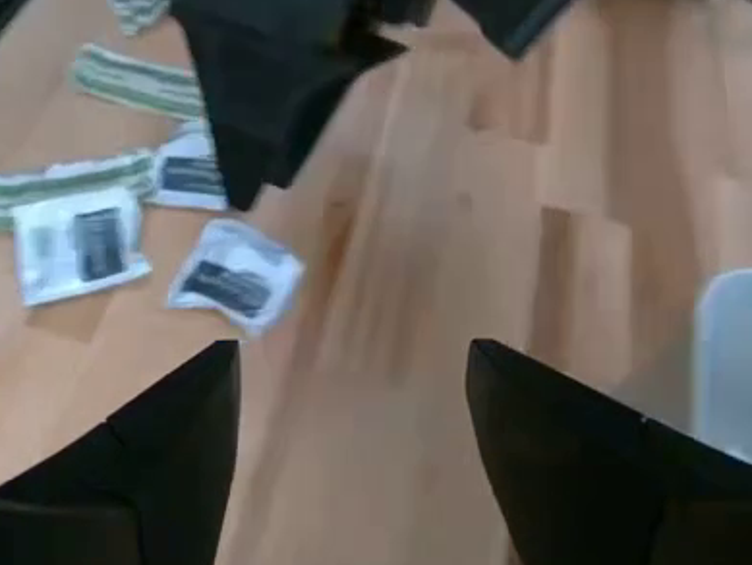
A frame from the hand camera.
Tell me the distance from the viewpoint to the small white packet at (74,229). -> I'd estimate 11.4 inches.
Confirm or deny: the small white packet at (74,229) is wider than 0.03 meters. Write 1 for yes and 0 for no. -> 1
